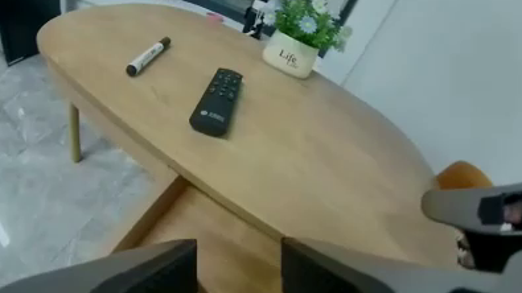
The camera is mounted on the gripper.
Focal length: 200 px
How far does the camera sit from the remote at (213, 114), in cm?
Approx. 21.9 cm.

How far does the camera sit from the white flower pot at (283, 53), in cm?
Approx. 41.6 cm.

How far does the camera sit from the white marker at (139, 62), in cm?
Approx. 25.4 cm.

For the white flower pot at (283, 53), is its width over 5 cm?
Yes.

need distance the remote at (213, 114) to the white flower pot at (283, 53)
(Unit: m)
Approx. 0.284 m.

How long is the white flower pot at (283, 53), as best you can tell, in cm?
Approx. 11.4 cm.

